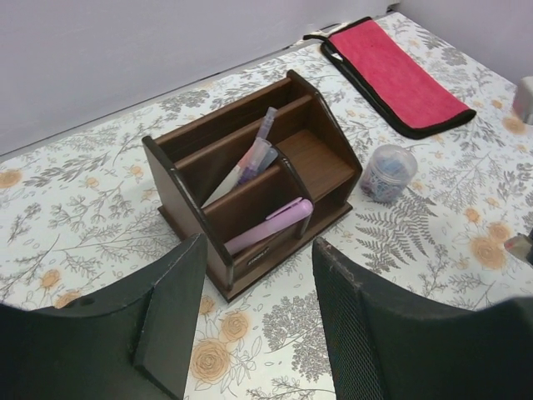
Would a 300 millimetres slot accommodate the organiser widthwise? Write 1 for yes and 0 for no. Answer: 1
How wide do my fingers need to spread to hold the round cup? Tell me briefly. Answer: Close to 56 millimetres.
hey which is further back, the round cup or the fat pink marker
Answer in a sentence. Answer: It would be the round cup.
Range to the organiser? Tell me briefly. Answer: Somewhere near 356 millimetres.
